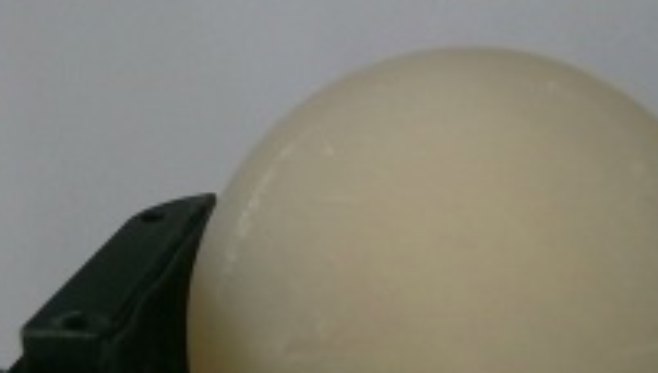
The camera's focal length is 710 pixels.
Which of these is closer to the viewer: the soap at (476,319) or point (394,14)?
The soap at (476,319)
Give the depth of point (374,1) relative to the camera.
About 194 mm
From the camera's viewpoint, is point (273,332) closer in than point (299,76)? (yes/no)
Yes
